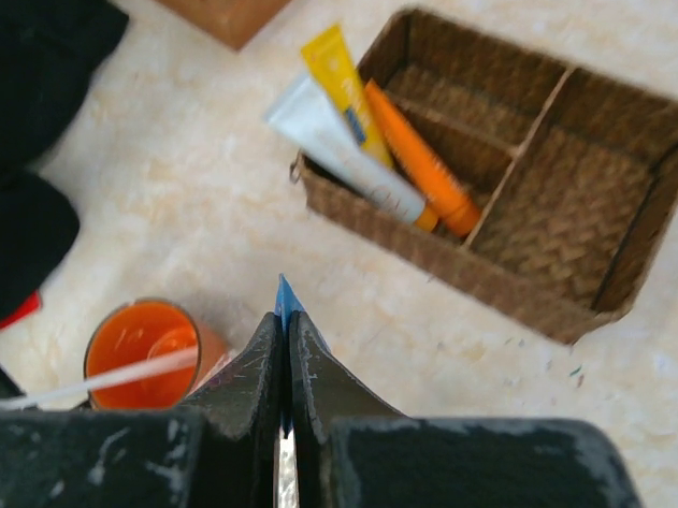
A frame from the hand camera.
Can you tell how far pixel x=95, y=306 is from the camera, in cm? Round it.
Roughly 43 cm

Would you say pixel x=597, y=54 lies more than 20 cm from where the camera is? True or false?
True

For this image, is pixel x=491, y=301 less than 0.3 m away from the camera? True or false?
False

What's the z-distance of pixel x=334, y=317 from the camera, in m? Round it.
Roughly 0.41 m

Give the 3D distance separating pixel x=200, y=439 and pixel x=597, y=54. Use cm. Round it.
Roughly 56 cm

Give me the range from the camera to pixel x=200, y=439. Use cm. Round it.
Roughly 3 cm

